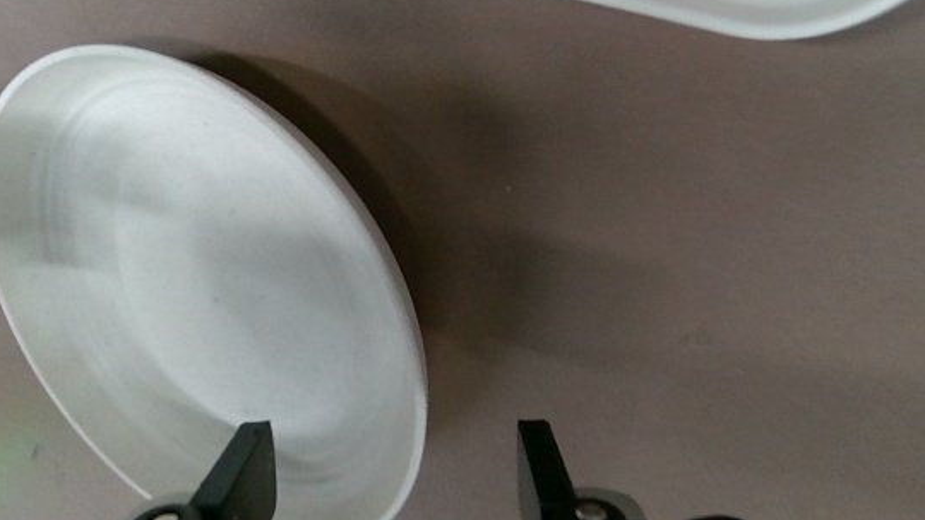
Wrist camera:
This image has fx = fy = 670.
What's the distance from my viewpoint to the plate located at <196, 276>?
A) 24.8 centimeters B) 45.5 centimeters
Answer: A)
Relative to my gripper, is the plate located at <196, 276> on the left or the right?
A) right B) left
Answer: B)
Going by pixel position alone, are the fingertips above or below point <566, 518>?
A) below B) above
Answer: B)
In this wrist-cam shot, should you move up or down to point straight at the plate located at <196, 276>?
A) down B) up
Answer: B)
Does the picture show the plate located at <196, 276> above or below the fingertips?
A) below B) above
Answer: B)
